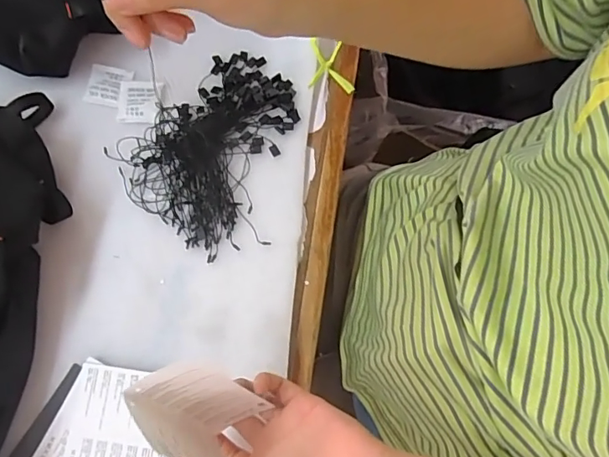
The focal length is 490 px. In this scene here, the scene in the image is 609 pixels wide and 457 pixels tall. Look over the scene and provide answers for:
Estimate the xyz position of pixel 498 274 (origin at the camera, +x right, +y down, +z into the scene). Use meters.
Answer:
(0.115, 0.028, 0.304)

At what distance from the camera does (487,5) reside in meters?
0.34

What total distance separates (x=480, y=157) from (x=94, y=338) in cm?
33.1

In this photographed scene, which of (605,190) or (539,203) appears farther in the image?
(539,203)

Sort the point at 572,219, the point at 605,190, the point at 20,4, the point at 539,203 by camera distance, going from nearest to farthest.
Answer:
the point at 605,190 < the point at 572,219 < the point at 539,203 < the point at 20,4

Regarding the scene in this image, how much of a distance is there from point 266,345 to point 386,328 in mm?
94

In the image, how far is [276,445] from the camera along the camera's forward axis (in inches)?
11.95

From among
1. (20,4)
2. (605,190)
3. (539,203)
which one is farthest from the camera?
(20,4)

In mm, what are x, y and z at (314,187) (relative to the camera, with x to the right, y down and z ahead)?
(7, -36, 433)

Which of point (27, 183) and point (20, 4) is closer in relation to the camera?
point (27, 183)

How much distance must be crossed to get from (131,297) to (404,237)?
22.6 cm

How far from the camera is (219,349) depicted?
38.1 cm

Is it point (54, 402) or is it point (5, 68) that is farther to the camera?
point (5, 68)

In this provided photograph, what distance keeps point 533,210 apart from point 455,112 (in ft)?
1.21

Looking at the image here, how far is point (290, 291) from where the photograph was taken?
1.319 ft

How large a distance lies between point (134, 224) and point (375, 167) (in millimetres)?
289

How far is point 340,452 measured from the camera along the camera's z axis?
0.27 metres

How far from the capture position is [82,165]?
423 mm

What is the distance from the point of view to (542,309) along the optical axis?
0.28 m

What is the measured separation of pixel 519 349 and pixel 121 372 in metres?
0.28

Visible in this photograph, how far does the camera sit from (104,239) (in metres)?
0.40

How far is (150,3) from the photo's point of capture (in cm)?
21.6

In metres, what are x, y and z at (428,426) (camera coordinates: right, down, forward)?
(0.086, 0.139, 0.349)
